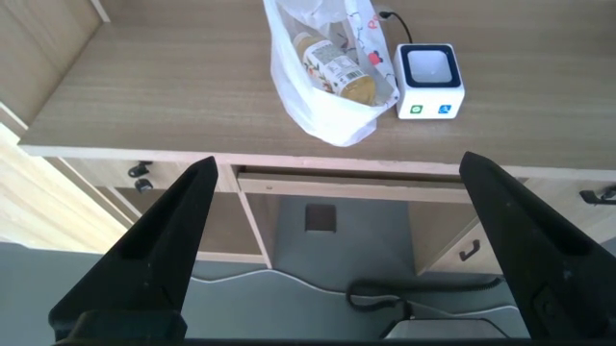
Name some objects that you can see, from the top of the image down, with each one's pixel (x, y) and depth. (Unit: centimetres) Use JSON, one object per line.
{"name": "white plastic bag", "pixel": [352, 25], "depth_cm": 53.4}
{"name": "bottle with gold cap", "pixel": [324, 62], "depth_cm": 50.1}

